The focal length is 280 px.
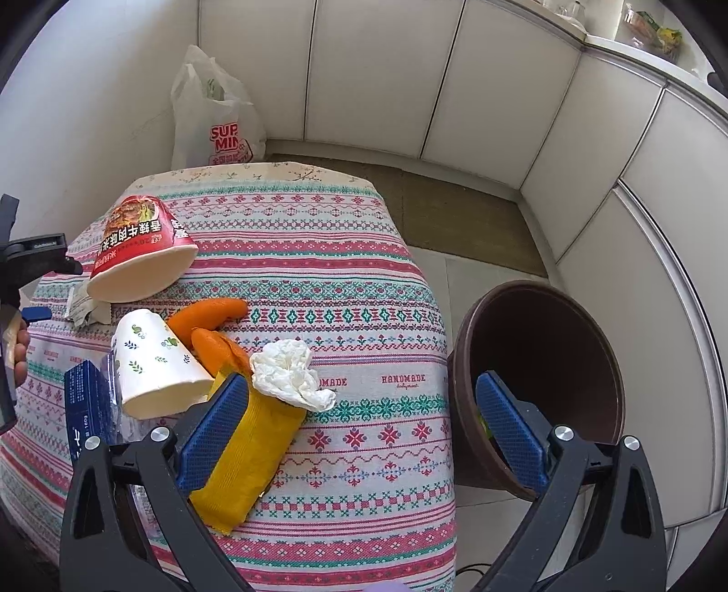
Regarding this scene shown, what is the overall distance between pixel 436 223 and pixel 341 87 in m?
0.53

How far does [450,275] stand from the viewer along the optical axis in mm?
705

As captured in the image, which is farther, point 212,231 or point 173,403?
point 212,231

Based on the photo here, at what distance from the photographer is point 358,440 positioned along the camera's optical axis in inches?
8.31

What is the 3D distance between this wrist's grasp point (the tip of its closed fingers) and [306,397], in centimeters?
8.2

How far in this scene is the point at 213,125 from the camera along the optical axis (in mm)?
608

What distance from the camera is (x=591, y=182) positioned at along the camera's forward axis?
519mm

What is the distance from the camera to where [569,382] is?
1.081 feet

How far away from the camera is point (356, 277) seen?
1.012 feet

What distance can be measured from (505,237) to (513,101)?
470mm

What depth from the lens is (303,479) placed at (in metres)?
0.19

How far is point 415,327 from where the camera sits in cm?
28.2

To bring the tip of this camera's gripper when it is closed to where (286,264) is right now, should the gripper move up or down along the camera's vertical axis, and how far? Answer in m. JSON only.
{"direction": "up", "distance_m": 0.074}

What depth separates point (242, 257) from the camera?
0.30 metres

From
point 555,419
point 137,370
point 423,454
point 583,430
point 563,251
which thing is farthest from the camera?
point 563,251

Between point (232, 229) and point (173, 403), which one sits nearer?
point (173, 403)

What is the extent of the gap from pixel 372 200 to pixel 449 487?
380 millimetres

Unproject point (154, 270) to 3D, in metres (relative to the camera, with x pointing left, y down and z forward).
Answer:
(0.217, -0.028, 0.230)

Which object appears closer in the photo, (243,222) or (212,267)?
(212,267)

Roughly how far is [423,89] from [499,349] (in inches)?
30.28

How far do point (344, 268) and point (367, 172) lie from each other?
29.02 inches

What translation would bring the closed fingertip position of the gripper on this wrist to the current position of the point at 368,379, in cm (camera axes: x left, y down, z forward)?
(-0.3, 3.6, 11.1)

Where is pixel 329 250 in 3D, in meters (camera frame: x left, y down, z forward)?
(0.041, -0.056, 0.330)

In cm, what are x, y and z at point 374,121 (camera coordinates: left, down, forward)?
(-3.5, -57.3, 78.9)

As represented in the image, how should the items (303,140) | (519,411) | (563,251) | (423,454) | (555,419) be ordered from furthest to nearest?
(303,140)
(563,251)
(555,419)
(423,454)
(519,411)

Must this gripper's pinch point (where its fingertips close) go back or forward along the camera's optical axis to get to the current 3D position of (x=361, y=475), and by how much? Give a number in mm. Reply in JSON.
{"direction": "forward", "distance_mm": 65}
